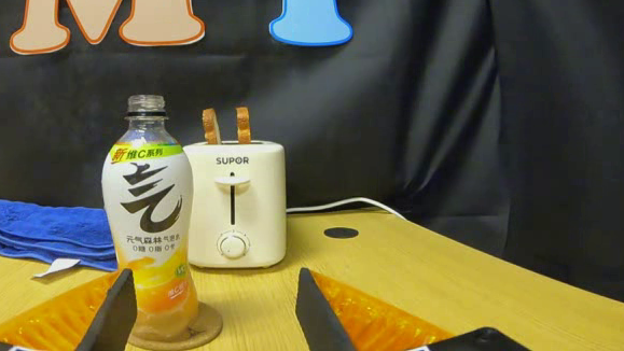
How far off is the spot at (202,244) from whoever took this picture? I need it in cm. 38.1 cm
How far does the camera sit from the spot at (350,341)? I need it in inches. 3.9 in
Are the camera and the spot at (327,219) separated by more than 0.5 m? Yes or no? Yes
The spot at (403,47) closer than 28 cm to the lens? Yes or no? No
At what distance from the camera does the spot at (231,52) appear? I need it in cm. 60.9 cm
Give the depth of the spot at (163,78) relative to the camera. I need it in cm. 57.6 cm
